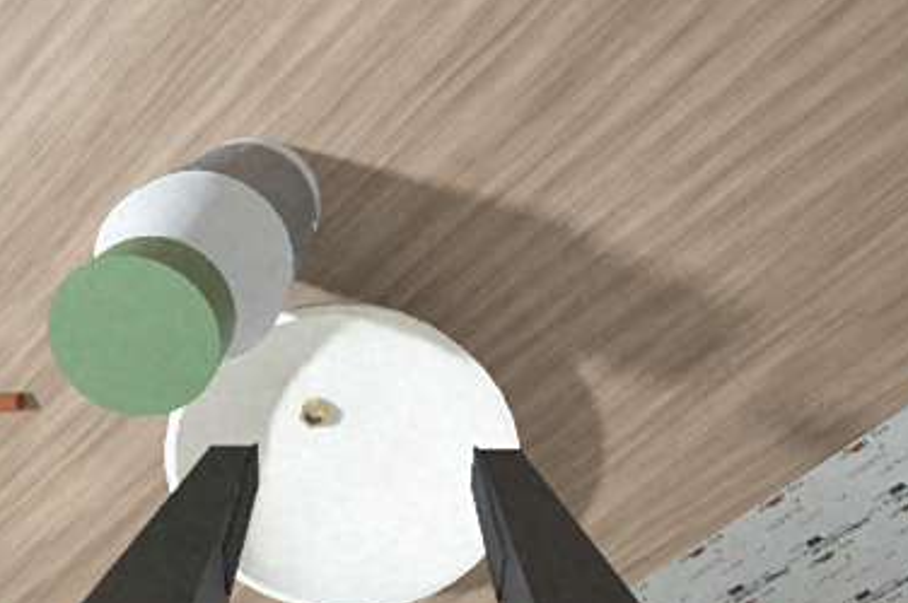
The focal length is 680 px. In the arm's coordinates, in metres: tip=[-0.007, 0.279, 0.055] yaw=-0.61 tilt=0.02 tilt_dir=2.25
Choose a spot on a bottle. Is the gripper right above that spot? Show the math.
Bottle: at (184, 278)
Where the gripper would land: (375, 261)
Gap right in the image ≈ -0.030 m
Gap up in the image ≈ 0.031 m, ignoring height (the point only appears below the landing spot because of the viewpoint)
Image right, in the arm's axes = (cos(yaw), sin(yaw)) = (cos(-0.61), sin(-0.61)) = (0.820, -0.573)
Image up, in the arm's axes = (-sin(yaw), cos(yaw)) = (0.573, 0.820)
Move = gap right × image right + gap up × image up = -0.030 × (0.820, -0.573) + 0.031 × (0.573, 0.820) = (-0.007, 0.043) m
Goal = tip + move = (-0.007, 0.279) + (-0.007, 0.043) = (-0.014, 0.322) m
Length of the move = √((-0.007)² + 0.043²) = 0.044 m
Lined up (within 0.02 m)? 0.044 ≥ 0.02, so no
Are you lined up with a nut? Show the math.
Nut: at (315, 420)
Where the gripper would land: (375, 261)
Gap right in the image ≈ -0.021 m
Gap up in the image ≈ -0.057 m
Image right, in the arm's axes = (cos(yaw), sin(yaw)) = (cos(-0.61), sin(-0.61)) = (0.820, -0.573)
Image up, in the arm's axes = (-sin(yaw), cos(yaw)) = (0.573, 0.820)
Move = gap right × image right + gap up × image up = -0.021 × (0.820, -0.573) + (-0.057) × (0.573, 0.820) = (-0.050, -0.035) m
Goal = tip + move = (-0.007, 0.279) + (-0.050, -0.035) = (-0.057, 0.244) m
Length of the move = √((-0.050)² + (-0.035)²) = 0.061 m
Lined up (within 0.02 m)? 0.061 ≥ 0.02, so no
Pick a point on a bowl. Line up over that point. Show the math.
Bowl: at (361, 471)
Where the gripper would land: (375, 261)
Gap right in the image ≈ -0.005 m
Gap up in the image ≈ -0.080 m
Image right, in the arm's axes = (cos(yaw), sin(yaw)) = (cos(-0.61), sin(-0.61)) = (0.820, -0.573)
Image up, in the arm's axes = (-sin(yaw), cos(yaw)) = (0.573, 0.820)
Move = gap right × image right + gap up × image up = -0.005 × (0.820, -0.573) + (-0.080) × (0.573, 0.820) = (-0.050, -0.063) m
Goal = tip + move = (-0.007, 0.279) + (-0.050, -0.063) = (-0.057, 0.216) m
Length of the move = √((-0.050)² + (-0.063)²) = 0.080 m
Lined up before moving (within 0.02 m)? 0.080 ≥ 0.02, so no
